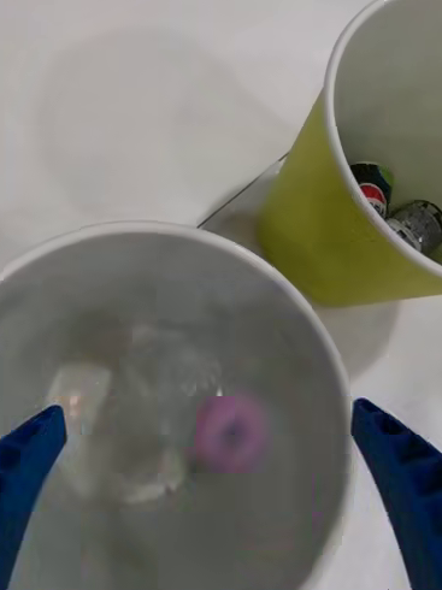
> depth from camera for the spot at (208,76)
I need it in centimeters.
49.9 cm
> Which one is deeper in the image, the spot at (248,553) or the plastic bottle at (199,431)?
the plastic bottle at (199,431)
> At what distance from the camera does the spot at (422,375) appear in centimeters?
49.8 cm
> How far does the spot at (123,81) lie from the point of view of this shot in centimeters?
47.9 cm
